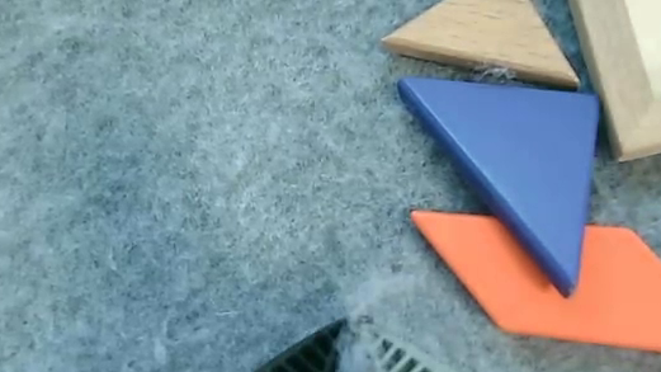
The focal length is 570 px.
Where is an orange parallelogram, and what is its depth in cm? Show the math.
Pixel: (605, 298)
Edges: (571, 341), (586, 225)
Apparent span = sqrt((586 - 571)^2 + (341 - 225)^2) = 117 px
Real span: about 2.5 cm
Depth = focal length * real span / apparent span = 570 * 2.5 / 117 = 12.2 cm
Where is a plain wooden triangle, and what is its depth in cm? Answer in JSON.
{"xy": [490, 27], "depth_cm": 13.3}
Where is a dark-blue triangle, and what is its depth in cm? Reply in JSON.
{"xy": [522, 160], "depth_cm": 12.4}
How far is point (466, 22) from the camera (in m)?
0.135
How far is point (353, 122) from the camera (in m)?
0.148
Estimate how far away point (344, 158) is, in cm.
14.8
